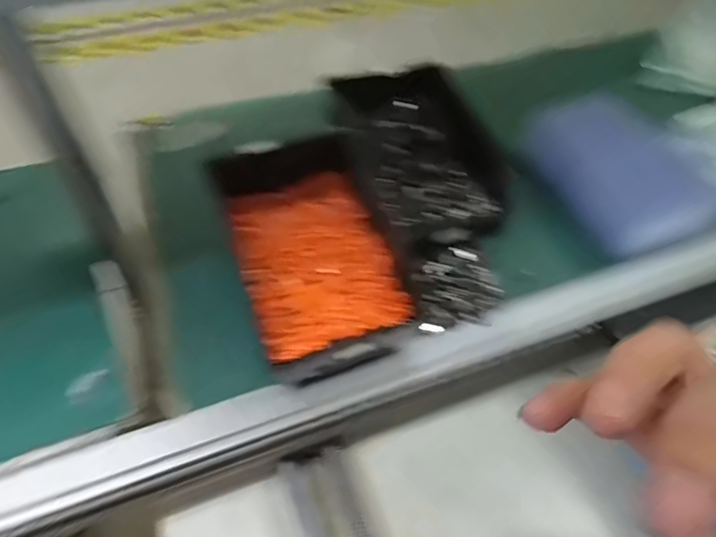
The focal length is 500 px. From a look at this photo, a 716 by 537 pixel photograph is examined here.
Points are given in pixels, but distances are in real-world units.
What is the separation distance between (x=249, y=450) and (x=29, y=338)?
1.312 feet

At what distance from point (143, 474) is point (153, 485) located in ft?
0.05

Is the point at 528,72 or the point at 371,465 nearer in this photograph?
the point at 371,465

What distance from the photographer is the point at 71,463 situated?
435mm

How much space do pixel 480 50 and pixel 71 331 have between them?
3.010 feet

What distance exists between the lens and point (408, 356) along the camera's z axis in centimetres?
50.9

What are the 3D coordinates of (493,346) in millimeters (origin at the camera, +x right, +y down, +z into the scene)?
(138, 79, 511)

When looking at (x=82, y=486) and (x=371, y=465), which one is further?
(x=371, y=465)

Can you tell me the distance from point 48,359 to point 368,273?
0.48 metres

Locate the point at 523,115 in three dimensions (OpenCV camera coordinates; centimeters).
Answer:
(34.8, -32.2, 106.5)

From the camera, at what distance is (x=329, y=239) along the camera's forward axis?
1.685 feet

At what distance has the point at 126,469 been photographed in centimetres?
44.0

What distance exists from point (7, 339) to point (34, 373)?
5.6 cm

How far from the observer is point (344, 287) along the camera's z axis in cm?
49.3

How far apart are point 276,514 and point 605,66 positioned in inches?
30.77

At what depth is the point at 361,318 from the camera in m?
0.47

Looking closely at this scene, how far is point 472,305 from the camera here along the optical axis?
21.04 inches

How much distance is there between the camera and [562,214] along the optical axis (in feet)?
2.02

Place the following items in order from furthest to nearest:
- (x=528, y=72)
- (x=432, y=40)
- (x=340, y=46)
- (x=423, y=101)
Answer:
(x=340, y=46), (x=432, y=40), (x=528, y=72), (x=423, y=101)

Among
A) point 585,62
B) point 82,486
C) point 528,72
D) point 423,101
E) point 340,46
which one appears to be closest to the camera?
point 82,486

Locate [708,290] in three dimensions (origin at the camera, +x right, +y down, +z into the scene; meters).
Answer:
(0.378, 0.024, 0.544)

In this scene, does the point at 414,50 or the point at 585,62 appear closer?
the point at 585,62

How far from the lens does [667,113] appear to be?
84.0 cm
